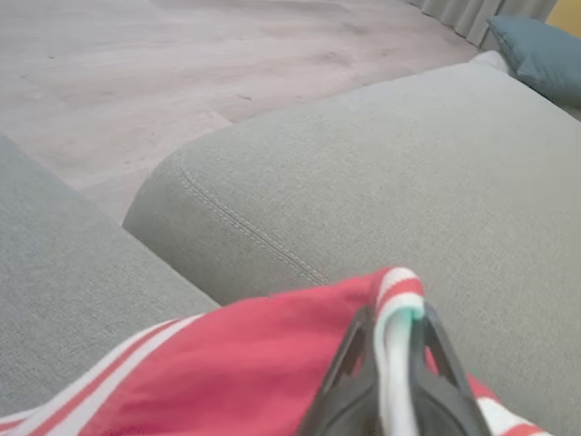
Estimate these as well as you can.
Question: From the camera, how far is the surface at (500, 198)?
Answer: 58.1 centimeters

Question: From the camera, how far is the surface at (517, 113)?
Answer: 92.8 centimeters

Question: From the camera, how far is the surface at (69, 332)?
Answer: 26.3 centimeters

Question: From the camera, how far is the surface at (527, 147)?
Answer: 78.4 centimeters

Question: From the camera, how far is the surface at (42, 345)?
Answer: 25.1 centimeters

Question: From the camera, how far is the surface at (511, 0)?
Answer: 301.1 centimeters

Question: Estimate how far from the lens the surface at (336, 135) is.
Answer: 57.5 centimeters

Question: How far apart, point to point, are the surface at (336, 135) and the surface at (511, 0)?
Answer: 311.6 centimeters

